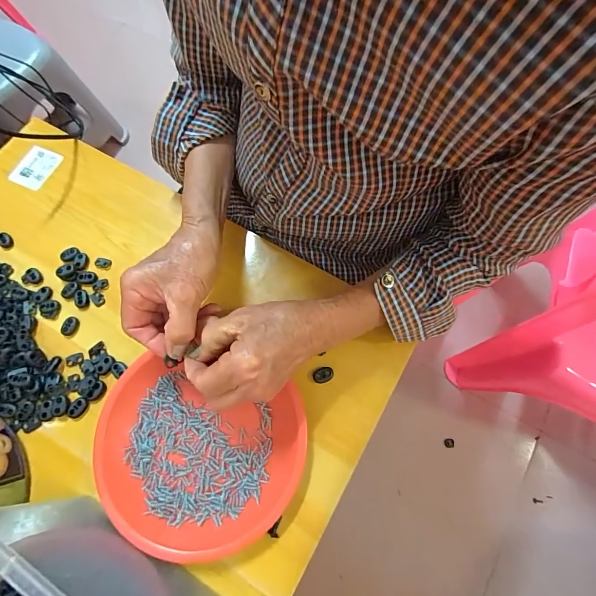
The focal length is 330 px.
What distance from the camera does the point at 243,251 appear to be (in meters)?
0.39

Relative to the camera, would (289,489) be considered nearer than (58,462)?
Yes

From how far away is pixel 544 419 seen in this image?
753 millimetres

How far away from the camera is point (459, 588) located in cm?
66.9

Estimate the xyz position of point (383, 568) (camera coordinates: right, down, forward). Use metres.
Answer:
(0.177, 0.556, 0.680)

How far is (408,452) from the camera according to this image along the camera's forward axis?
0.78m

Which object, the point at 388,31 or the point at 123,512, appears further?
the point at 123,512

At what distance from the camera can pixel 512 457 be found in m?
0.75

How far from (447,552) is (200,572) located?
0.62 m

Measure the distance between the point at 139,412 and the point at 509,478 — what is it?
0.80 m

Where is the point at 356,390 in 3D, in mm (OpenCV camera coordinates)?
(61, 97, 347)

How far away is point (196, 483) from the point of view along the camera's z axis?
0.32 metres

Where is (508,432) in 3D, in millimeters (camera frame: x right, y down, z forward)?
(484, 308, 758)

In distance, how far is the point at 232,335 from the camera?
10.98 inches

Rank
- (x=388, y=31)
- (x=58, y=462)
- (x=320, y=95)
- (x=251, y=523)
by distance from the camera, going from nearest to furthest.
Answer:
(x=388, y=31) < (x=320, y=95) < (x=251, y=523) < (x=58, y=462)

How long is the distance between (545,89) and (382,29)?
7.8 cm

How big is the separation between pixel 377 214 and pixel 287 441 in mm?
241

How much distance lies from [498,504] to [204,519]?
2.345 ft

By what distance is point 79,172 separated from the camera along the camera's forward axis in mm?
439

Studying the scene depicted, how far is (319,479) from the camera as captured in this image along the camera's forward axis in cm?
32.1

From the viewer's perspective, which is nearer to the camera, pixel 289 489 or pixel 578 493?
pixel 289 489

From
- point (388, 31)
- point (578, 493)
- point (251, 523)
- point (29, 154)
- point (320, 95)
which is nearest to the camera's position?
point (388, 31)
